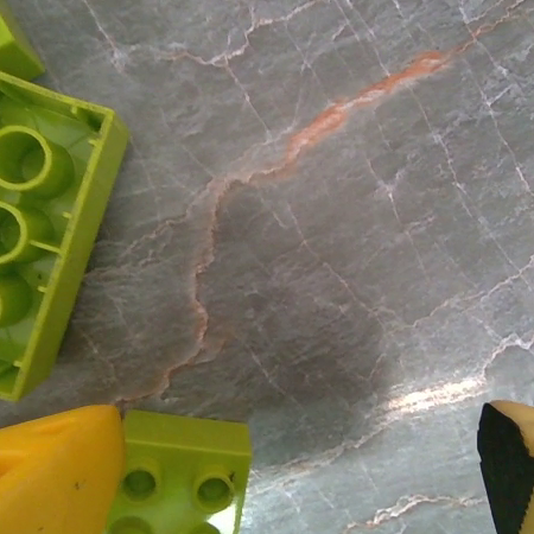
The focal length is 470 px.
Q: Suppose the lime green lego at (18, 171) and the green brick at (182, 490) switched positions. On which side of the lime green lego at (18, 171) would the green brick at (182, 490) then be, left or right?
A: left
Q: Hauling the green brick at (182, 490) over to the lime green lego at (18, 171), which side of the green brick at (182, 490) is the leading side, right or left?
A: left
